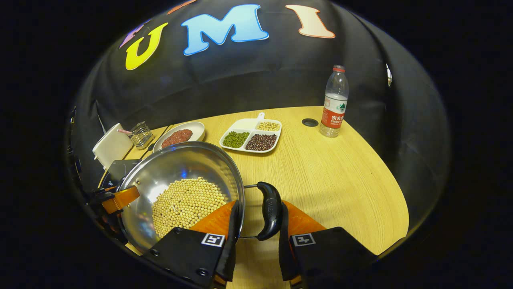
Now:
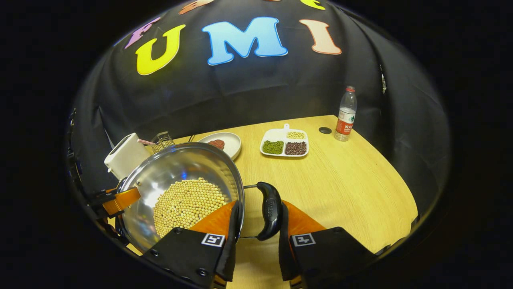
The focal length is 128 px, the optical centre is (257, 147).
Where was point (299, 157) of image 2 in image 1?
[262, 153]
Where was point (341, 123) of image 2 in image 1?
[327, 113]
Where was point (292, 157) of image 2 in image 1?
[253, 153]
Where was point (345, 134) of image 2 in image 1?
[334, 128]
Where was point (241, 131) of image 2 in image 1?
[214, 121]
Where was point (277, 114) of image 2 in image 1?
[257, 103]
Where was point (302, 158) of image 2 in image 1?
[266, 155]
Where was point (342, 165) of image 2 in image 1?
[320, 168]
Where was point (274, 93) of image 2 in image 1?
[253, 79]
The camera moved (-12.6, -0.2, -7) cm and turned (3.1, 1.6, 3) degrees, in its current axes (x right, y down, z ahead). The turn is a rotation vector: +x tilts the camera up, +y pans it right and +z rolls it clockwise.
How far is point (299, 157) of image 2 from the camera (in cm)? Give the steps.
In image 1: (262, 153)
Lens distortion: small
With the camera's turn undone = (262, 153) rotated by (-3.1, -1.6, -3) degrees = (259, 160)
Shift in x = 259 - 299 = -40 px
Pixels from centre = 259 - 257 = 2 px
Depth = (focal length * move right - pixels from centre * move ahead) / shift = (128 * (-12.6) - 2 * (-7)) / (-40) = (-1612.8 - (-14)) / (-40) = -1598.8 / (-40) = 40.0 cm
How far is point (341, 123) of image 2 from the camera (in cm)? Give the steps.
In image 1: (327, 113)
Lens distortion: too large to triangulate
Depth ~ 38.5 cm
